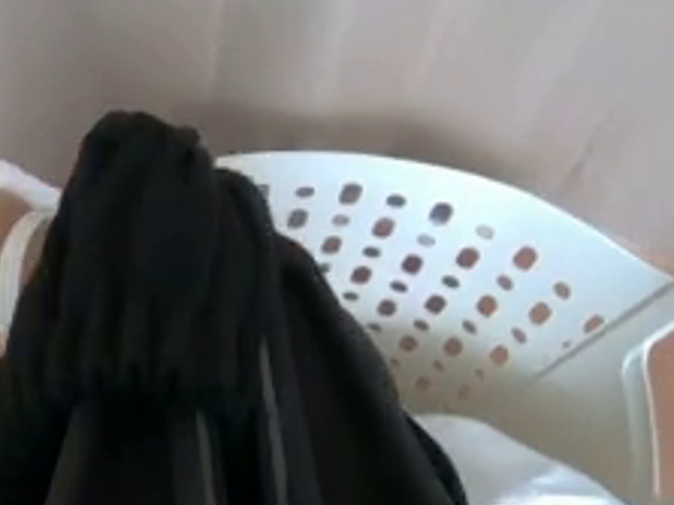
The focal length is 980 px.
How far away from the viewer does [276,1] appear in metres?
0.822

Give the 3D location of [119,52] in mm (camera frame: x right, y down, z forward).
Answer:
(-186, -172, 836)

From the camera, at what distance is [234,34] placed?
86.8 cm

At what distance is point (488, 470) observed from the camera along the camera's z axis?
0.651 m

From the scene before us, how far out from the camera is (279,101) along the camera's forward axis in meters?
0.918

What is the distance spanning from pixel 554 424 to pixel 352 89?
0.339m

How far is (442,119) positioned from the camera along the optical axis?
0.969 metres

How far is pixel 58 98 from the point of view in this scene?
900 mm

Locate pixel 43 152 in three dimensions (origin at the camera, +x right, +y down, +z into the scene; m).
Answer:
(-0.298, -0.104, 0.981)

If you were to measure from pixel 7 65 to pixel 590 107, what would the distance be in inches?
21.17

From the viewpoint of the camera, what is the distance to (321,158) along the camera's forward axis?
740 millimetres

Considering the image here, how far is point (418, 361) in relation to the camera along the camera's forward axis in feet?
2.958

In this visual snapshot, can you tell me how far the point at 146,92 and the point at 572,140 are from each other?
0.411 m

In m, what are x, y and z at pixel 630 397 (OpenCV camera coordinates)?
(0.193, 0.099, 0.710)

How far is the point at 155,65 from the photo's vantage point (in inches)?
34.51
